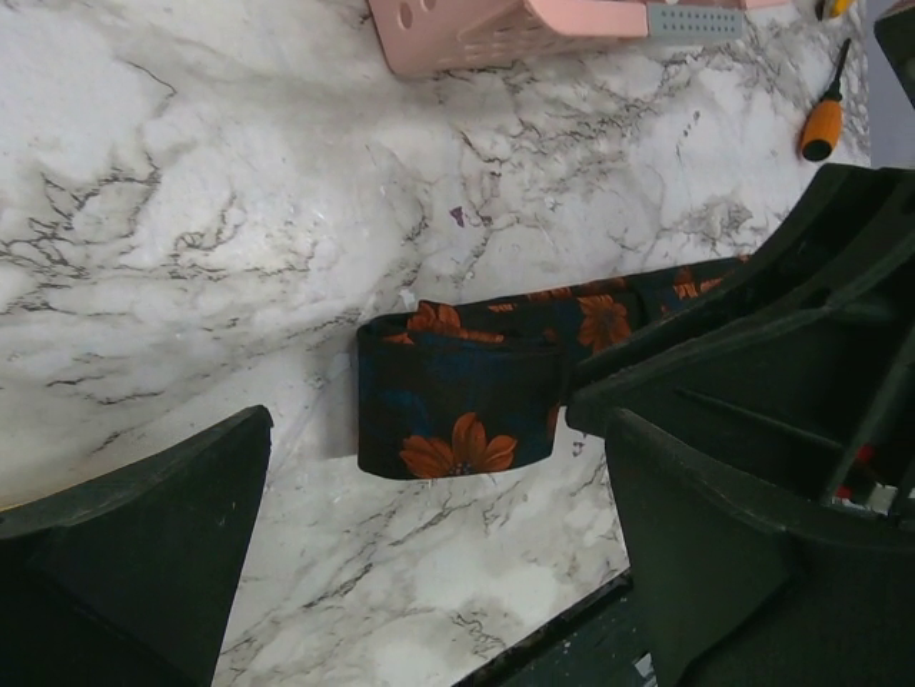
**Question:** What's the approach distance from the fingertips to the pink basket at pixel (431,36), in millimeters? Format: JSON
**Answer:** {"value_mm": 131}

